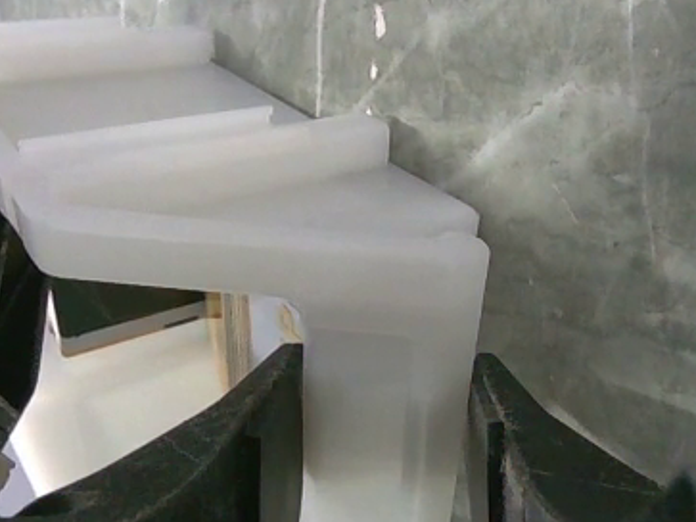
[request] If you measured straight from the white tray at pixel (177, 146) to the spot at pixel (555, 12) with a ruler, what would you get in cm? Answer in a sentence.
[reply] That's roughly 7.5 centimetres.
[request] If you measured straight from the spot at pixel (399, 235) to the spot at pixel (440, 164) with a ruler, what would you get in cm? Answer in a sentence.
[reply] That's roughly 3.9 centimetres.
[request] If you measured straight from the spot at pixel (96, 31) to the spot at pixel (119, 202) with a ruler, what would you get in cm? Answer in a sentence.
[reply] That's roughly 9.6 centimetres.
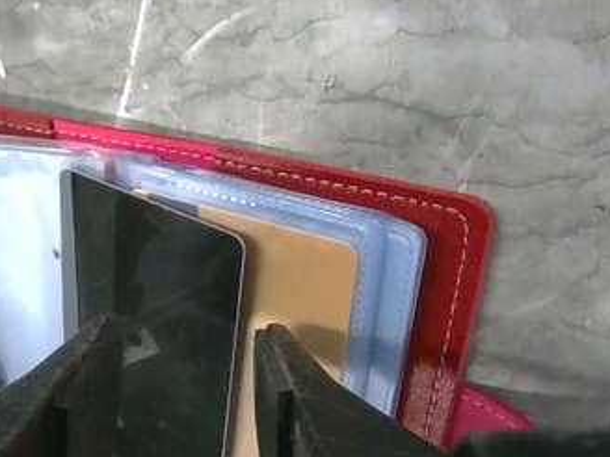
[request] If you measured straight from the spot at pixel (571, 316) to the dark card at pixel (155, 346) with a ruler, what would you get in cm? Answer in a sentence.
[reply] That's roughly 9.1 centimetres.
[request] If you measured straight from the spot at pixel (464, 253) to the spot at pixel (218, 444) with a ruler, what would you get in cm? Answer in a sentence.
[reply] That's roughly 7.7 centimetres.
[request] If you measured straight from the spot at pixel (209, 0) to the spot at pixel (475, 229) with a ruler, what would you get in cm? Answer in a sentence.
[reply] That's roughly 6.9 centimetres.
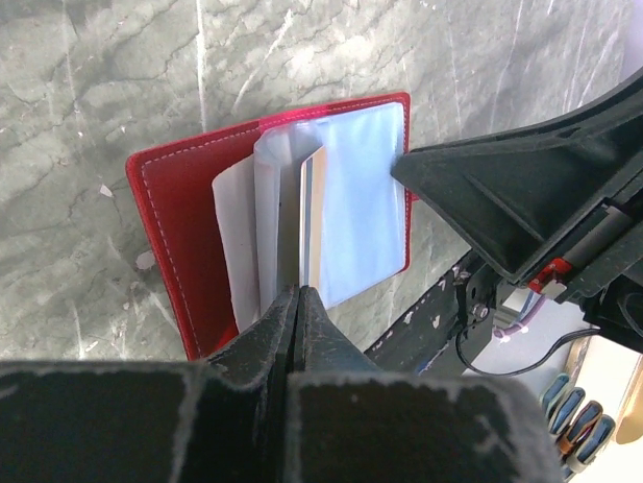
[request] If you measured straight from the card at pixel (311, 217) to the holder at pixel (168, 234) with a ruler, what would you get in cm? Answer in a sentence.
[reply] That's roughly 5.2 centimetres.
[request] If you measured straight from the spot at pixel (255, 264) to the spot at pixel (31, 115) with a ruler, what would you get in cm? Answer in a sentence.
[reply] That's roughly 7.8 centimetres.
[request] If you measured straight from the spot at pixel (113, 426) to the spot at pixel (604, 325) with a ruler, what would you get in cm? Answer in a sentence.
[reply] That's roughly 35.6 centimetres.
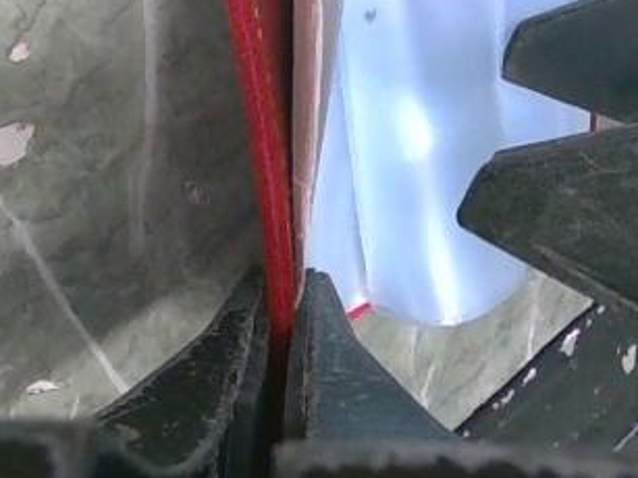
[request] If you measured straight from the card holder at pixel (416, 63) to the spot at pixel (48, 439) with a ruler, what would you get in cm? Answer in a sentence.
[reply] That's roughly 14.1 centimetres.
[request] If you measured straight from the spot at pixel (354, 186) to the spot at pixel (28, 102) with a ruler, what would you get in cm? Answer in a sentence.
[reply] That's roughly 6.9 centimetres.
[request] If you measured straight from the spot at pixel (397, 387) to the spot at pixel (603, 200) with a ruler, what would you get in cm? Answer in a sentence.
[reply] That's roughly 4.6 centimetres.
